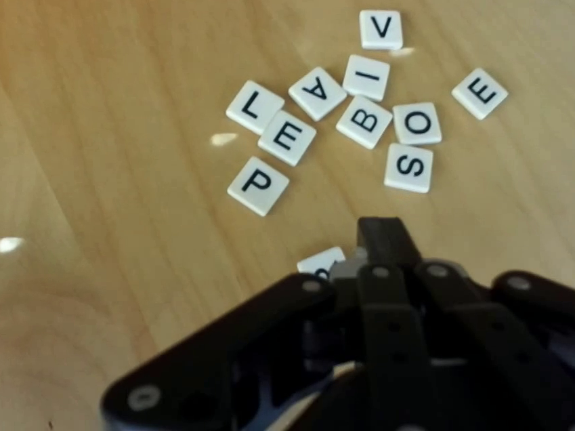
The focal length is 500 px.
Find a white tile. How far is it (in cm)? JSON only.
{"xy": [478, 93], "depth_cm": 22.3}
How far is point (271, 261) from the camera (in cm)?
19.8
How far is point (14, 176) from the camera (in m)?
0.201
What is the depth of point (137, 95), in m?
0.214
